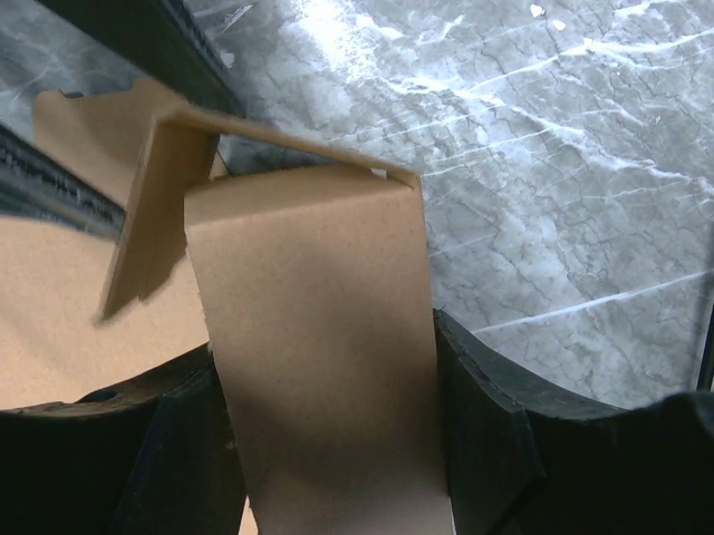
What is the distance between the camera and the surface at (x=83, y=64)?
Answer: 17 cm
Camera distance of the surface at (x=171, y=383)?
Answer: 8 cm
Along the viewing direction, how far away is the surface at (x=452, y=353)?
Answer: 11 cm
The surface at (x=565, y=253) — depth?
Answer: 19 cm
